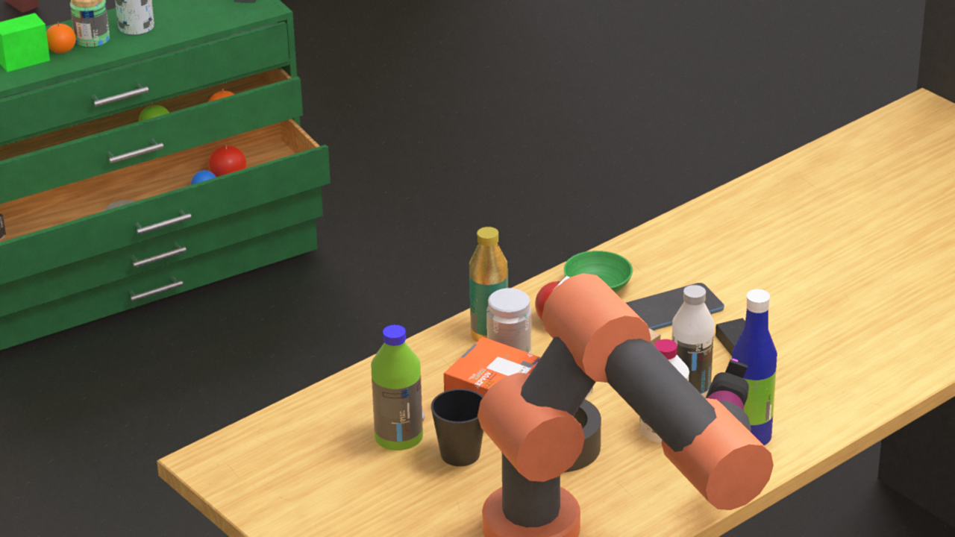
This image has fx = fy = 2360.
Any idea how far the bottle @ column 397, row 392 is from the bowl @ column 602, row 267?
Answer:
0.52 metres
Looking at this photo, what's the depth of the bowl @ column 602, row 267?
Answer:
3.55 metres
Depth reading at point column 670, row 41?
Answer:
5.97 metres
